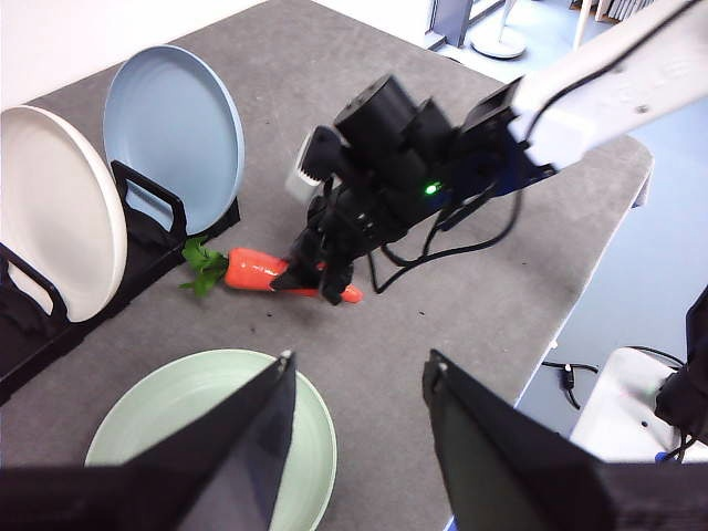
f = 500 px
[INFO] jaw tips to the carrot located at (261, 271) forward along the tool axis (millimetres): 385
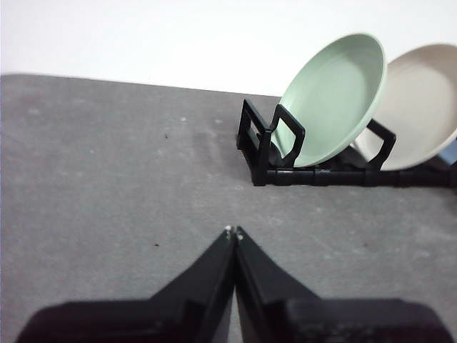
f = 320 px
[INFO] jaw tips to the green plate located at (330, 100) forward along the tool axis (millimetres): 360
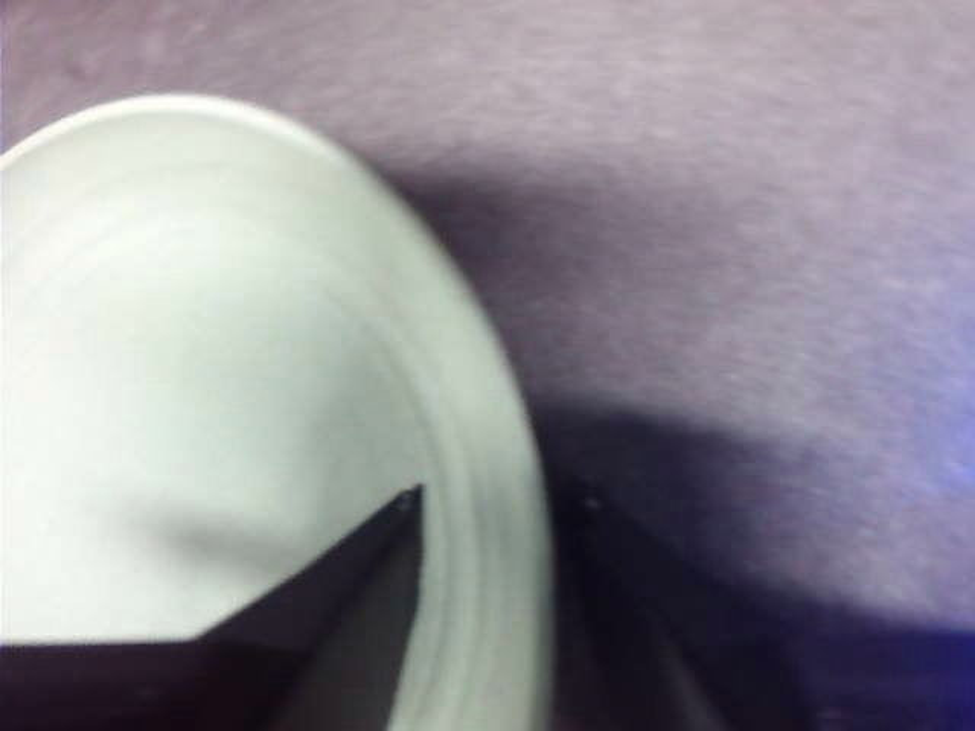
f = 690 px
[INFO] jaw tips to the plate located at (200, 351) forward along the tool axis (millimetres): 37
